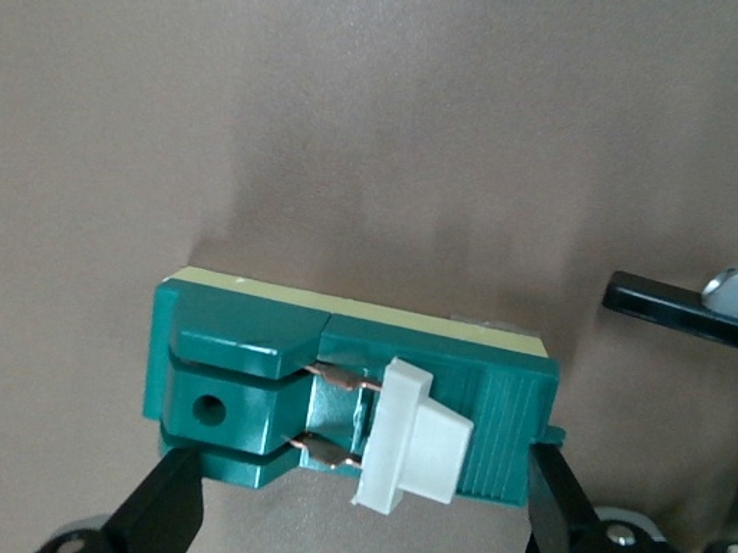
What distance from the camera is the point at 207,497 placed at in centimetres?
20.5

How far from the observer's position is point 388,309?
17.5cm

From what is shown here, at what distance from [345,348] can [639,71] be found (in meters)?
0.116

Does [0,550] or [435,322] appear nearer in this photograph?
[435,322]

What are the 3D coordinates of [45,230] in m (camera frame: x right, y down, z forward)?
(-0.107, -0.015, 0.188)

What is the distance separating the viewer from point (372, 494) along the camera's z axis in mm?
142

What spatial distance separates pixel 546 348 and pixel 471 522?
0.069 meters

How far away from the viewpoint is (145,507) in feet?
0.404

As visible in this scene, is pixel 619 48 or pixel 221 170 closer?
pixel 619 48

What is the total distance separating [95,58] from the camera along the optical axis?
0.173 metres

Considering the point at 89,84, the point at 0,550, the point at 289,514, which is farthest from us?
the point at 0,550

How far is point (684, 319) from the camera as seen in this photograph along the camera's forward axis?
14.6 centimetres

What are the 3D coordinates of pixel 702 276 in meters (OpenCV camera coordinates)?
(0.104, 0.000, 0.166)

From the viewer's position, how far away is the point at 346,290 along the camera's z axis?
18.0 centimetres

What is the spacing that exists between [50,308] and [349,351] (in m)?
0.113

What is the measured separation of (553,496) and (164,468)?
0.093 metres

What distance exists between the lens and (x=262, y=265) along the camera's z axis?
0.181 m

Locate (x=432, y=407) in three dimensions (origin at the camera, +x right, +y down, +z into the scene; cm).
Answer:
(1.6, 3.2, 13.9)

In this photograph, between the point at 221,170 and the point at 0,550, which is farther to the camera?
the point at 0,550

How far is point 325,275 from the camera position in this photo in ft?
0.589

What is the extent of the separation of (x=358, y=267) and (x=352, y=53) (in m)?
0.065

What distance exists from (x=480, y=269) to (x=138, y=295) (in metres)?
0.113

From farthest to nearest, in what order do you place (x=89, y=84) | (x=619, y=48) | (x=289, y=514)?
(x=289, y=514) > (x=89, y=84) > (x=619, y=48)
